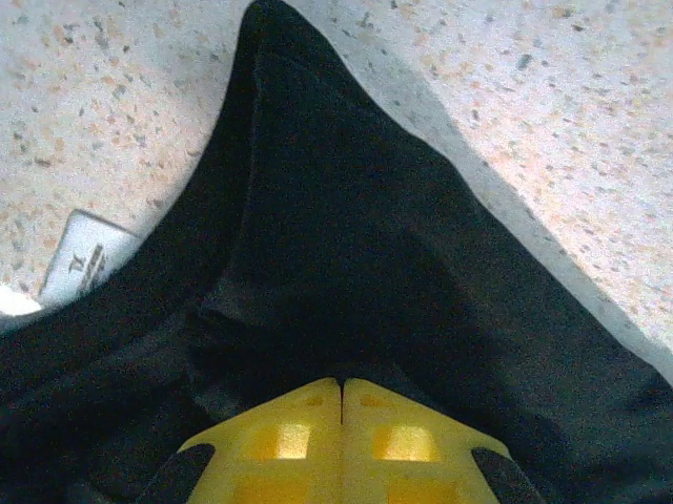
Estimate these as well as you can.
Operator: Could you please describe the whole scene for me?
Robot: A dark piece of fabric, probably a garment, is spread over a pale speckled surface, with a small white tag showing at its edge on the left. The yellow fingers of a gripper reach in from the bottom of the view, with their tips together.
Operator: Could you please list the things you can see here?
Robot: I can see dark fabric, a white tag, a pale speckled surface and yellow gripper fingers.
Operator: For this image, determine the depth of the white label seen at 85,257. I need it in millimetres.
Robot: The depth is 121 mm.
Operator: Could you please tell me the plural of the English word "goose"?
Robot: Geese
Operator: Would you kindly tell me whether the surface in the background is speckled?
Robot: Yes, it is speckled.
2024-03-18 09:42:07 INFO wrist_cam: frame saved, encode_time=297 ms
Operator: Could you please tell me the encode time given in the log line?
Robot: 297 ms
